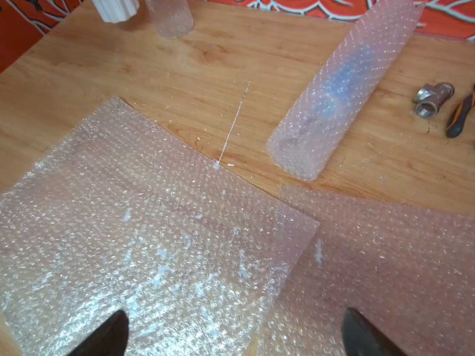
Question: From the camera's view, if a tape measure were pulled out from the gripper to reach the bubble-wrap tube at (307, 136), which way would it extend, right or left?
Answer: right

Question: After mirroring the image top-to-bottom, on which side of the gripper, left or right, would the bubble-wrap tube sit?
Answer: right

